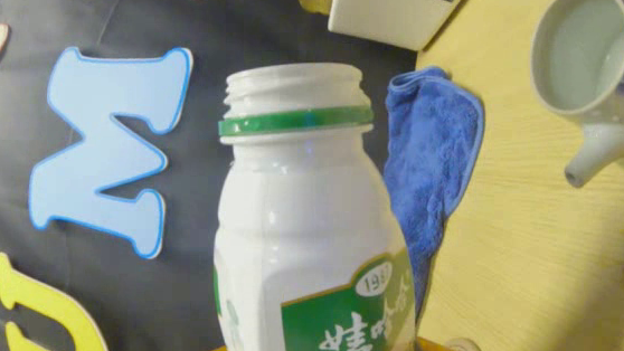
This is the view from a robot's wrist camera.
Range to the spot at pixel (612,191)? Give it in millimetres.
129 millimetres.
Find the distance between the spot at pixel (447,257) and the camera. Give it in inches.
11.3 inches.
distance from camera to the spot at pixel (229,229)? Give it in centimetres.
8.3 centimetres.
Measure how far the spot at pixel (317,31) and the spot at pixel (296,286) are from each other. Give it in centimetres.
51.0 centimetres.
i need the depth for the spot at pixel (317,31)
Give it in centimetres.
50.2 centimetres.
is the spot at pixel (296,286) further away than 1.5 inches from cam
Yes.
